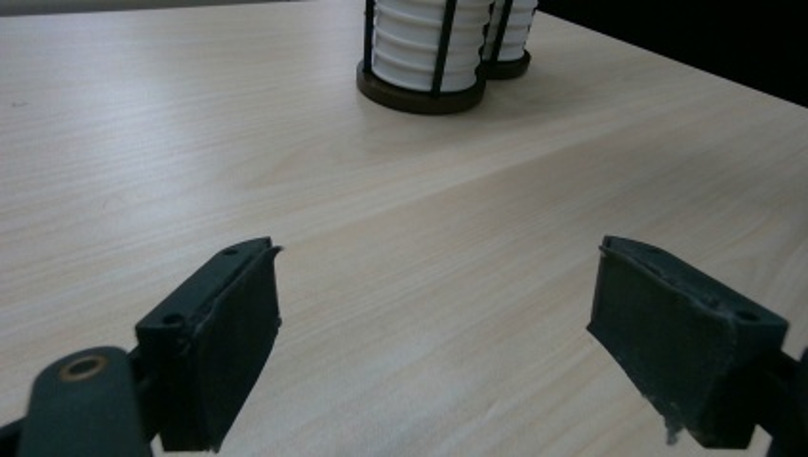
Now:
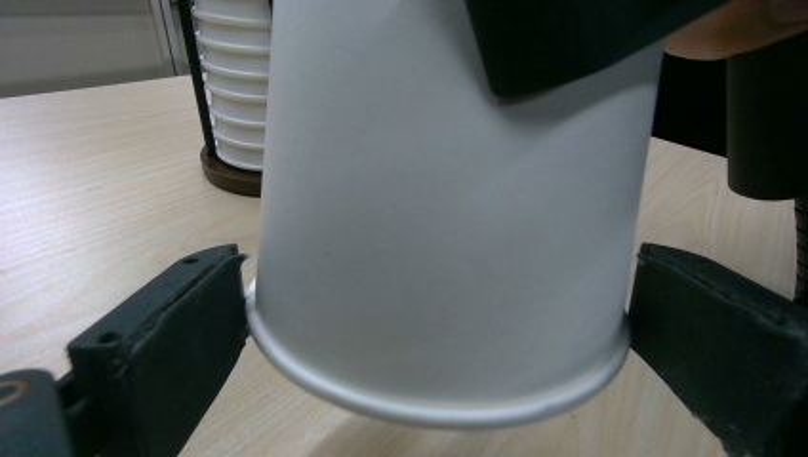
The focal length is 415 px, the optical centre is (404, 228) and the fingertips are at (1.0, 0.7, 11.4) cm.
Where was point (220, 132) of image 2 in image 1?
[379, 48]
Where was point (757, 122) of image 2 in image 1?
out of view
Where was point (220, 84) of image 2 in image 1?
[388, 4]
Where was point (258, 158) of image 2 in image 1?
[416, 78]
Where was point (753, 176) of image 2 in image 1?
out of view
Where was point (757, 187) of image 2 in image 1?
out of view
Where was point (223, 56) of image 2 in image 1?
out of view
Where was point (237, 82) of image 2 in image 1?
[406, 3]
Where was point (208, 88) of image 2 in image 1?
[377, 6]
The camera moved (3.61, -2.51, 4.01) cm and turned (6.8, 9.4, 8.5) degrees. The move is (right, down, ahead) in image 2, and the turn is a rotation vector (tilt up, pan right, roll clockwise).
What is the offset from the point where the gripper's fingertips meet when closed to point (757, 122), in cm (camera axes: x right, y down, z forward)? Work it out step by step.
In image 1: out of view, so can't triangulate
Depth ~ 12.3 cm
Right of the camera = (x - centre x) * depth / focal length = (757 - 404) * 12.3 / 415 = 10.5 cm
Down from the camera = (y - centre y) * depth / focal length = (122 - 228) * 12.3 / 415 = -3.1 cm
Offset = (right, down, depth) - fingertips = (10.5, -3.1, 12.3) - (1.0, 0.7, 11.4) = (9.5, -3.8, 0.9) cm
Between the fingers? no
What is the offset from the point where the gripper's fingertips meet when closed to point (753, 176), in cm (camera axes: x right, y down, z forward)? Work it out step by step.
In image 1: out of view, so can't triangulate
Depth ~ 13.0 cm
Right of the camera ~ 11.1 cm
Down from the camera ~ -1.7 cm
Offset = (right, down, depth) - fingertips = (11.1, -1.7, 13.0) - (1.0, 0.7, 11.4) = (10.1, -2.4, 1.6) cm
Between the fingers? no
